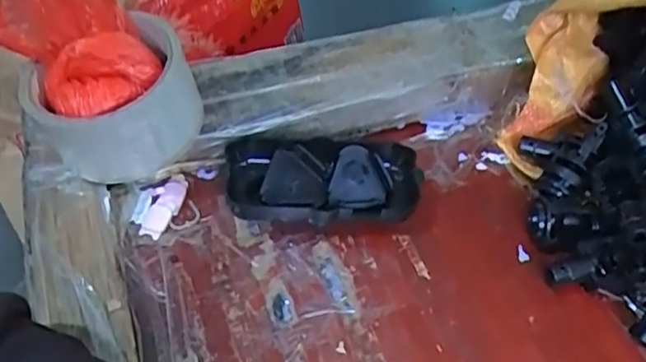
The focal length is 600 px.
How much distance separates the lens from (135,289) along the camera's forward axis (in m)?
0.309

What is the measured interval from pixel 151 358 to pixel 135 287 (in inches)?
1.63

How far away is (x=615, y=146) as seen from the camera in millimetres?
346

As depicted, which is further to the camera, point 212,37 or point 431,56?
point 212,37

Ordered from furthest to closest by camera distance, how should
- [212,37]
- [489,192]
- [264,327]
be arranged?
[212,37]
[489,192]
[264,327]

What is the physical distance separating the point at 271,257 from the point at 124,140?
10.0 centimetres

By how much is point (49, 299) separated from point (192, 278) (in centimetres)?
7.0

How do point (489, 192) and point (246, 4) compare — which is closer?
point (489, 192)

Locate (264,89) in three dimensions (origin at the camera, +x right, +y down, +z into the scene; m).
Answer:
(-0.037, -0.057, 0.370)

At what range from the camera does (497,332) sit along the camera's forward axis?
12.15 inches

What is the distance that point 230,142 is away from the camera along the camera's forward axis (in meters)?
0.358

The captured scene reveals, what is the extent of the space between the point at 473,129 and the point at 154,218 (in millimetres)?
214

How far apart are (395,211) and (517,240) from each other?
7.5cm

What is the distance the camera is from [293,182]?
34.7cm

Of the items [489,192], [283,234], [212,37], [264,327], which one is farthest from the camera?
[212,37]

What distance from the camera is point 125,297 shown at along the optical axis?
0.297 meters

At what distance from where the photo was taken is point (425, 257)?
13.29 inches

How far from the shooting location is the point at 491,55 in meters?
0.401

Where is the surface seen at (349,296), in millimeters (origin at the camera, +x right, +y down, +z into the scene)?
(14, 62, 318)

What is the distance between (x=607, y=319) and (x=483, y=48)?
0.191 metres

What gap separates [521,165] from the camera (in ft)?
1.227

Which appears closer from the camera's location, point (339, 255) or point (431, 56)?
point (339, 255)

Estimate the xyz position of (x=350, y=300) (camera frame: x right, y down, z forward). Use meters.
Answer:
(0.015, 0.064, 0.317)
